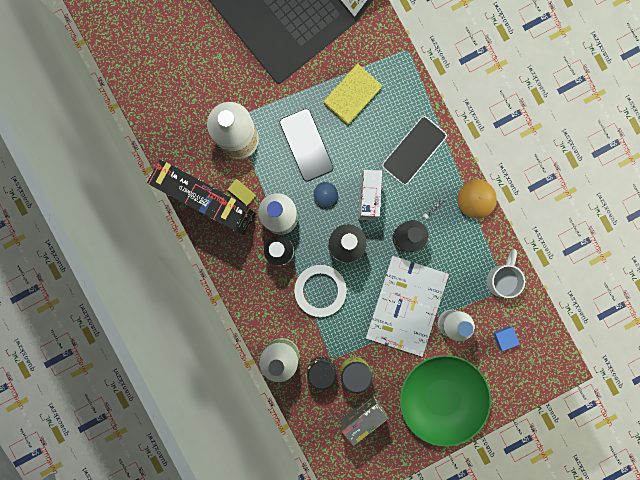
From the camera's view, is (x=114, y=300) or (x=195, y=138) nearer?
(x=114, y=300)

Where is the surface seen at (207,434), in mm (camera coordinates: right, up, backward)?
(-214, -370, -2018)

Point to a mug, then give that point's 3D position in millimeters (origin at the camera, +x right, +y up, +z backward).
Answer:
[506,278], at (405, -84, -2306)

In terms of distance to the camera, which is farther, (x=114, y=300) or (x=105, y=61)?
(x=105, y=61)

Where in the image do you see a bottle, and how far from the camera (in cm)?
[278, 213], 201.3 cm

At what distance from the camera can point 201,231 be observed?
7.590 ft

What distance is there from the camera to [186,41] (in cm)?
232.6

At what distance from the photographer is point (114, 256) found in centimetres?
203.8

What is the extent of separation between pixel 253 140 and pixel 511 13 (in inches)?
53.53

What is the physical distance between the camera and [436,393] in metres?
2.299

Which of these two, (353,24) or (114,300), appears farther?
(353,24)

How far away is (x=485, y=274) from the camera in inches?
90.95

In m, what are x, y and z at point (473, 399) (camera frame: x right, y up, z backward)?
(0.331, -0.344, -2.291)

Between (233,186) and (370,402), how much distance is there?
0.546m

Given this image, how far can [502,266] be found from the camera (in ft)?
7.324

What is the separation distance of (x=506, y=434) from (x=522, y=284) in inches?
42.90

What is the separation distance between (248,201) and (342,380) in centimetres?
43.7

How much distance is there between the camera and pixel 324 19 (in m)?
2.314

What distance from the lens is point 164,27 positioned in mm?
2327
